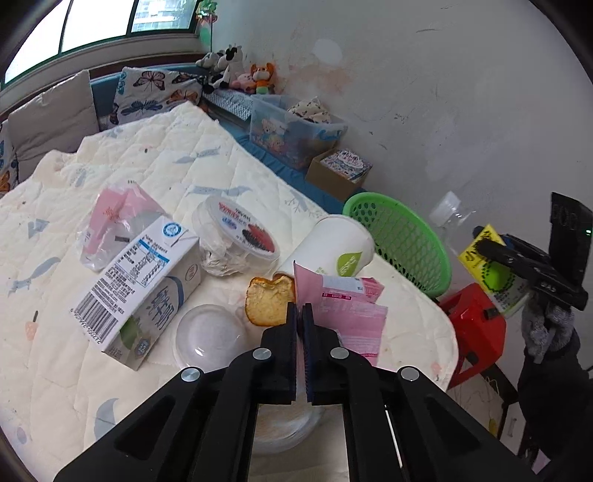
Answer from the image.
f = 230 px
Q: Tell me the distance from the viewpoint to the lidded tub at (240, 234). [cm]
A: 18.8 cm
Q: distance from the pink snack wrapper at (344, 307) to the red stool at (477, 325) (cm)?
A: 77.1 cm
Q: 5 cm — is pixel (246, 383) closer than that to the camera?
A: no
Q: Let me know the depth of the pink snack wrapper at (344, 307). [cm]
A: 15.1 cm
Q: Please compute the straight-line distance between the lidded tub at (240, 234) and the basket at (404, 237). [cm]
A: 46.9 cm
